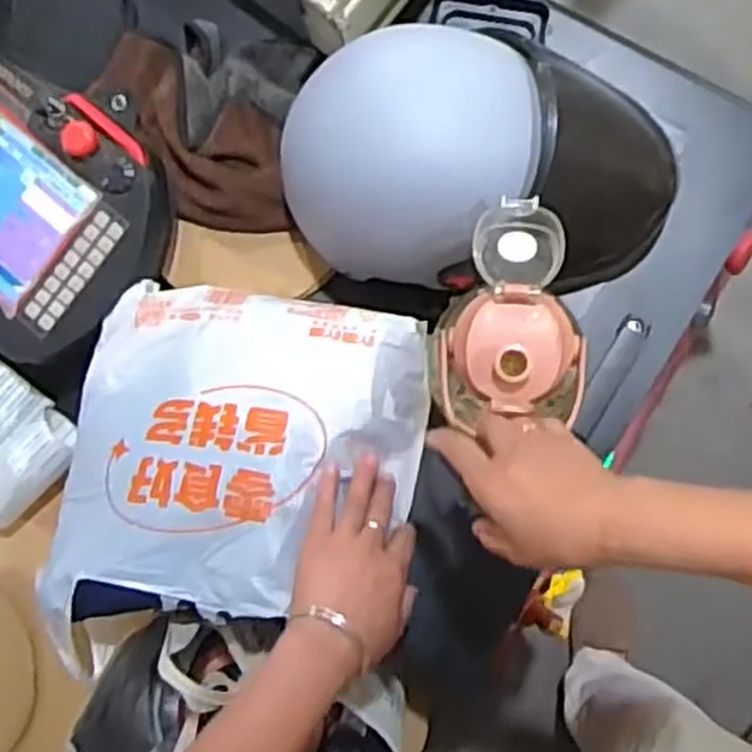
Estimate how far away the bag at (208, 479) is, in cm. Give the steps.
Edges: (410, 318), (77, 676)
Real size ~ 38.3 cm
Size in pixels = sqrt((410 - 77)**2 + (676 - 318)**2) = 489 px
Focal length ~ 900 px
Distance = focal length * real size / size in pixels = 900 * 38.3 / 489 = 70.5 cm
